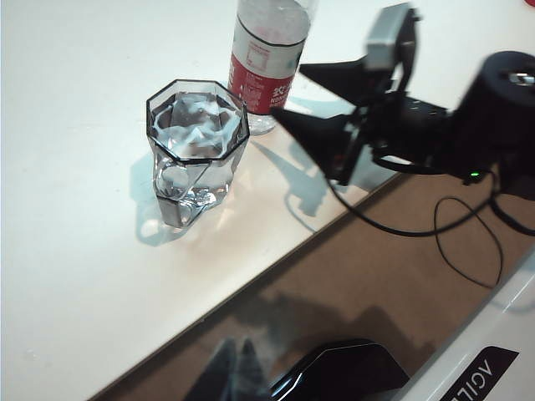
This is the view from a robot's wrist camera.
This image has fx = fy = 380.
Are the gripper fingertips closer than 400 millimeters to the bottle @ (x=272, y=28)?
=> Yes.
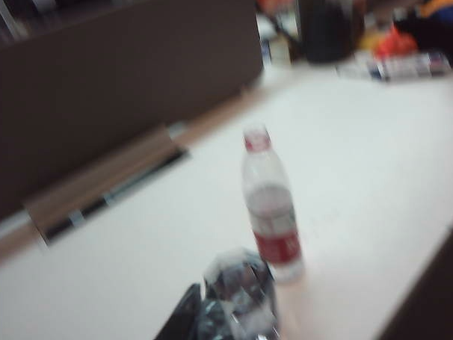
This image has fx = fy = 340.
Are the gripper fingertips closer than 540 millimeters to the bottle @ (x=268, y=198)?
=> Yes.
